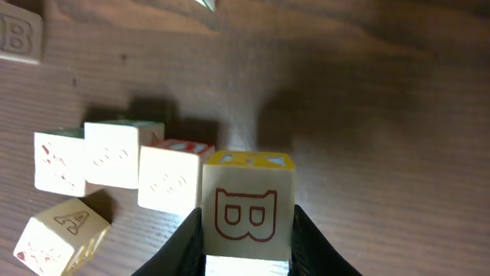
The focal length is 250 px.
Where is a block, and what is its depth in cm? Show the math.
Location: (247, 176)
Endpoints: (202, 203), (293, 207)
Span in the image = sqrt((293 - 202)^2 + (207 - 203)^2) = 91 px
Physical span: about 3.0 cm
Depth = focal length * physical span / span in the image = 250 * 3.0 / 91 = 8.2 cm
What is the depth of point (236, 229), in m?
0.082
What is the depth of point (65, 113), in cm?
15.7
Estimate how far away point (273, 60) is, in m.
0.131
